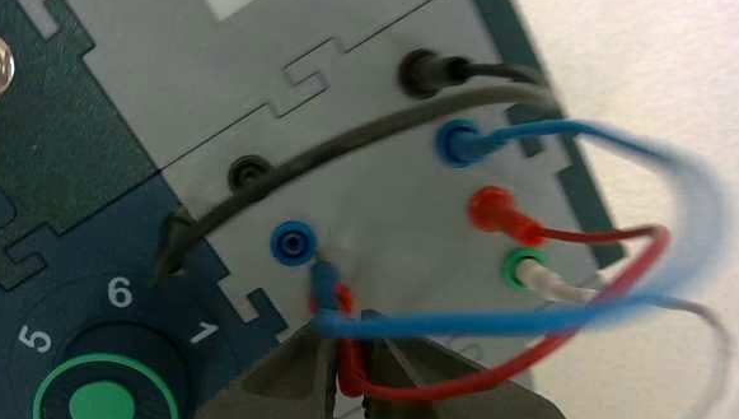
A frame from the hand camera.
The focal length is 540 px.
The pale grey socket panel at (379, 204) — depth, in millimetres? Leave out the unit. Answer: 164
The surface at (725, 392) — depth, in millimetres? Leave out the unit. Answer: 306
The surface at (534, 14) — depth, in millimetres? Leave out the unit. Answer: 244
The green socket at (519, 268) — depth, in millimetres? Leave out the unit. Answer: 172
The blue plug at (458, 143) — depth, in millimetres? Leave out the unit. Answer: 160
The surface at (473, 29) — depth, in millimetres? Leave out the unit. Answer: 155
